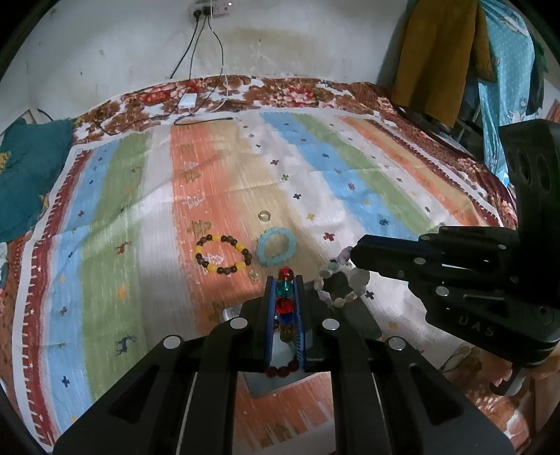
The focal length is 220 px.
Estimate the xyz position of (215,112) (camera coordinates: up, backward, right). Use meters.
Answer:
(0.432, -0.667, -0.249)

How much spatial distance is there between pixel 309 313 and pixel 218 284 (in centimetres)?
21.5

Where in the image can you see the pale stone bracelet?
[341,284]

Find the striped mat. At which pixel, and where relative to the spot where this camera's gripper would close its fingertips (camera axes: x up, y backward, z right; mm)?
(315,168), offset (181, -350, 72)

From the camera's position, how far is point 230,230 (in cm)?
34.0

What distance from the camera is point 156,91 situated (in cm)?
68.5

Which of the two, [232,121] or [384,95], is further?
[384,95]

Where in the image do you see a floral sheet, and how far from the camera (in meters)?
[298, 93], 0.856 meters

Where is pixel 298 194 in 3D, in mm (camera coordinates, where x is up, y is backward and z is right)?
(73, -419, 27)

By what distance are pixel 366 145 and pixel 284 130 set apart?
0.919 feet

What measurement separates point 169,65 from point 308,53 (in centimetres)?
70.9

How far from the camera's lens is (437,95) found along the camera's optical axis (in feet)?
2.468

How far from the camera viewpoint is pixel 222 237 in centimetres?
32.2

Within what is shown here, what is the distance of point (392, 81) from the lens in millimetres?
1038

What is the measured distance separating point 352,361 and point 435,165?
0.925 metres

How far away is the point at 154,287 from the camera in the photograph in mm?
250

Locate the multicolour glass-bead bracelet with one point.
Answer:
(284,298)

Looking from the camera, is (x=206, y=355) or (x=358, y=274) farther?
(x=358, y=274)

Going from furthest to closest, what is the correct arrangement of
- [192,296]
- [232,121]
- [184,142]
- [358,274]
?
[232,121], [184,142], [192,296], [358,274]

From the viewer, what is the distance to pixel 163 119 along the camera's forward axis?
605 mm

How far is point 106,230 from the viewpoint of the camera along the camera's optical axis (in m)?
0.287
